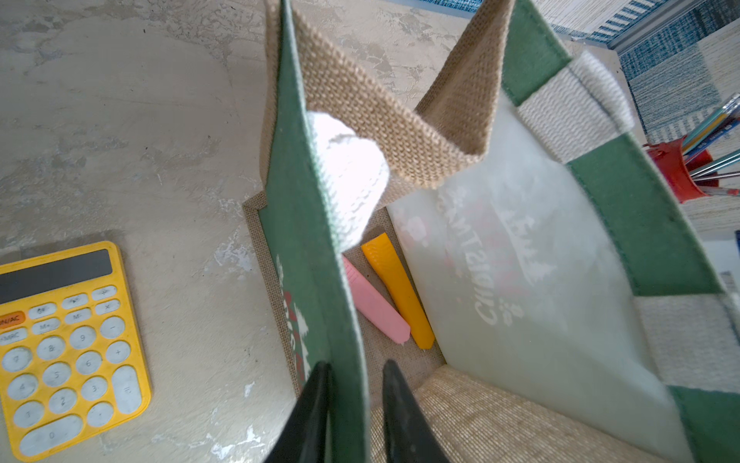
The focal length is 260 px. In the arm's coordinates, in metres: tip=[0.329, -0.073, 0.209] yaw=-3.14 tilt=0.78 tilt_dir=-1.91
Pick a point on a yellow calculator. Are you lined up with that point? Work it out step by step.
Yellow calculator: pixel (75, 388)
Going straight down, the gripper lands at: (301, 323)
Error right in the image: about -0.172 m
Error up in the image: about -0.040 m
Image right, in the arm's axes = (cos(yaw), sin(yaw)) = (cos(-3.14), sin(-3.14)) = (-1.000, -0.002)
Image up, in the arm's axes = (-sin(yaw), cos(yaw)) = (0.002, -1.000)
Move = error right * image right + error up * image up = -0.172 * (-1.000, -0.002) + (-0.040) * (0.002, -1.000) = (0.172, 0.040) m
Target = tip + move = (0.329, -0.073) + (0.172, 0.040) = (0.501, -0.033) m
Distance to move = sqrt(0.172^2 + 0.040^2) = 0.177 m
Lined up (within 0.02 m)? 0.177 >= 0.02, so no
